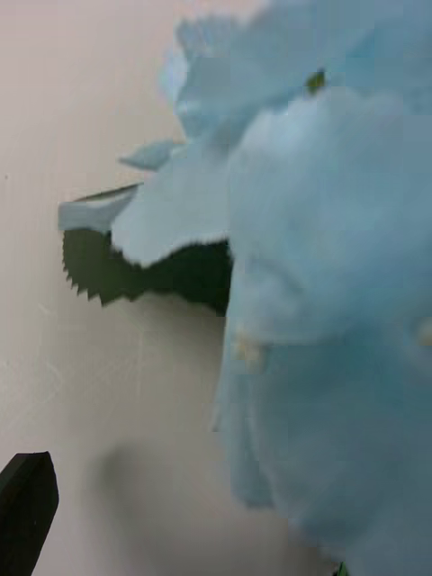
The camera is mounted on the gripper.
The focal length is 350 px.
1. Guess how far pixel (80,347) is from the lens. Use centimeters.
Around 13.4 centimeters.
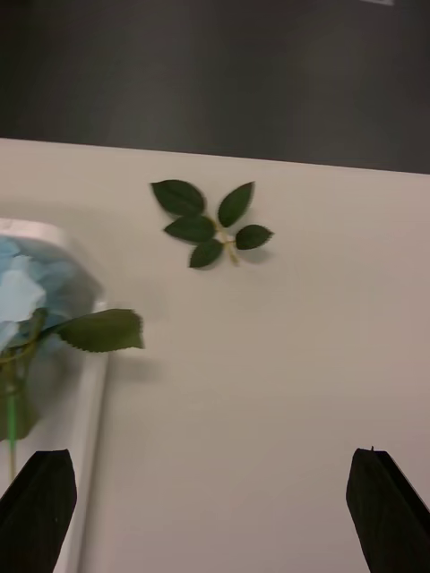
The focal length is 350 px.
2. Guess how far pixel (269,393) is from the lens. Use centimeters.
Around 36.1 centimeters.
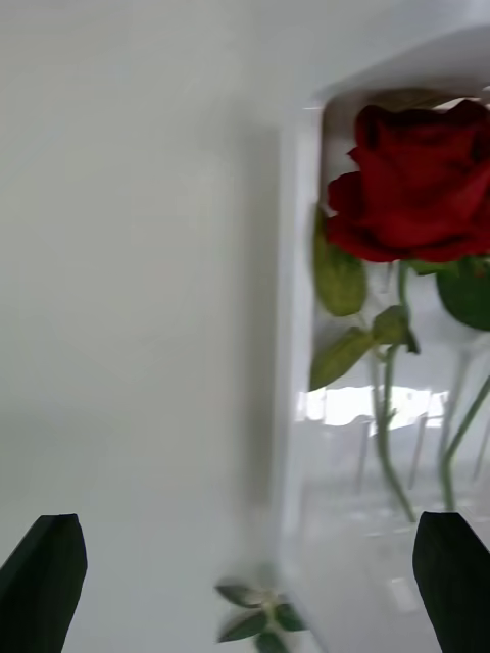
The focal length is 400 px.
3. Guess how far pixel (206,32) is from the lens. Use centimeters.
Around 20.8 centimeters.
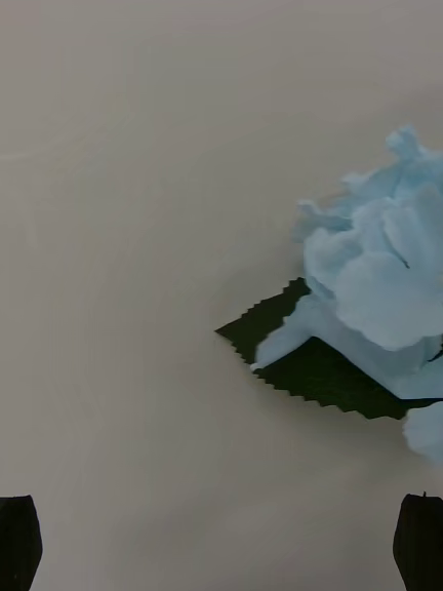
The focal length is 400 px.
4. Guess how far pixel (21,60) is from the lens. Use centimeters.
Around 19.7 centimeters.
